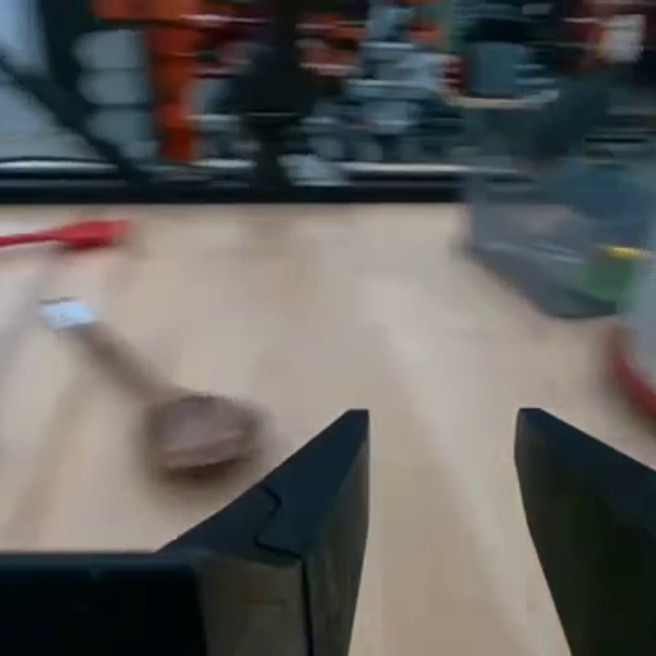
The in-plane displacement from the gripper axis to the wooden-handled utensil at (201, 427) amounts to 102 mm left and 92 mm down.
